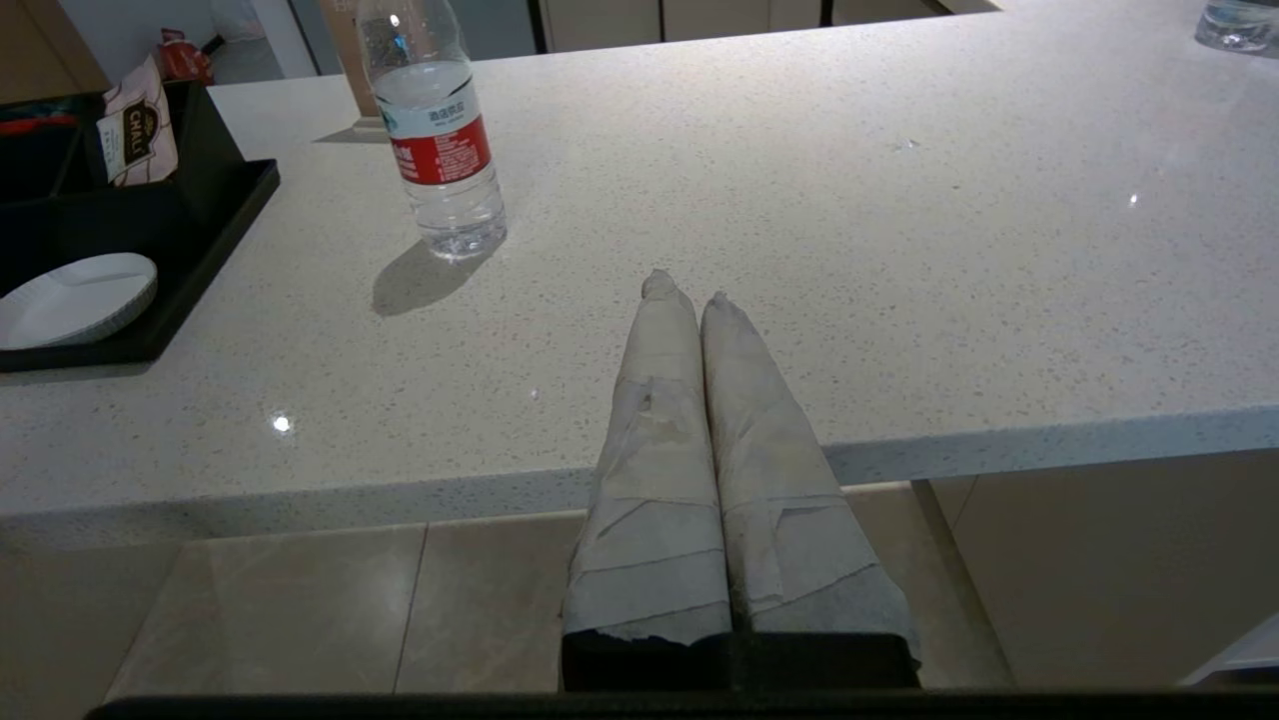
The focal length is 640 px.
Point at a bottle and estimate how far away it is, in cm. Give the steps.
Location: (441, 140)
Opposite edges: (389, 136), (479, 108)
Apparent size = sqrt((479 - 389)^2 + (136 - 108)^2) = 94 px
True size: about 6.1 cm
Distance = focal length * true size / apparent size = 640 * 6.1 / 94 = 41.5 cm
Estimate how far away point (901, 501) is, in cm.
127.5
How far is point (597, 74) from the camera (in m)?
0.69
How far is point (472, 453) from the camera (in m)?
0.34
